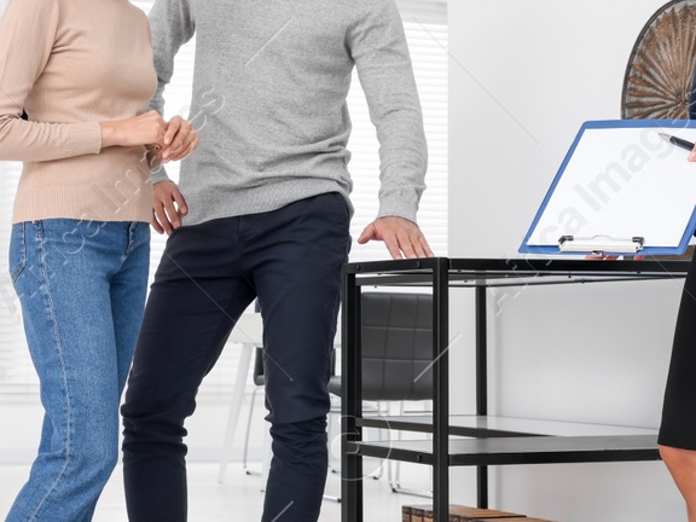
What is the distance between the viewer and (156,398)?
2785 mm

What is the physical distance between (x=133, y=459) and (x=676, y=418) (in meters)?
1.01

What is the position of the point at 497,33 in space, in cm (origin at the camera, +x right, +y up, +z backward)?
(30, 47, -329)

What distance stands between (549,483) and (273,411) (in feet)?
2.34

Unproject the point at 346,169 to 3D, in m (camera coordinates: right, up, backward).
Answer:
(0.00, 0.16, -2.79)

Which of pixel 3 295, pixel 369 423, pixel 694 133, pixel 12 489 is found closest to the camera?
pixel 694 133

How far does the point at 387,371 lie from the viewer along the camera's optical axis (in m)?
5.64

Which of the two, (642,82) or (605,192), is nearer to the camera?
(605,192)

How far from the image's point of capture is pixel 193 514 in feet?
17.2

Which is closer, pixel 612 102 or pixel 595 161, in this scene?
pixel 595 161

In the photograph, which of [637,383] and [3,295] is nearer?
[637,383]

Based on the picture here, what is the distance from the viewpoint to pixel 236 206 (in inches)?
107

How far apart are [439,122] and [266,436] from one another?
74.9 inches

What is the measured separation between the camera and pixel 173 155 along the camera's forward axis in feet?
7.75

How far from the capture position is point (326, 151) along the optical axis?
2.75 meters

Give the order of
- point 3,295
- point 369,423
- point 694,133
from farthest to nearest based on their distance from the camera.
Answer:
point 3,295 > point 369,423 > point 694,133

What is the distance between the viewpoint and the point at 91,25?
2.41 meters

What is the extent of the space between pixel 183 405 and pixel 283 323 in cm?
27

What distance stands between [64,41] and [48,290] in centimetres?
39

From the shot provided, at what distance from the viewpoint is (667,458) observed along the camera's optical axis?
2255 mm

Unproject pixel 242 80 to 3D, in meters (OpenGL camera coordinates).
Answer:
(-0.18, 0.32, -2.75)

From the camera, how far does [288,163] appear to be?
2.72 meters

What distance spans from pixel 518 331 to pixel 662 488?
47 centimetres
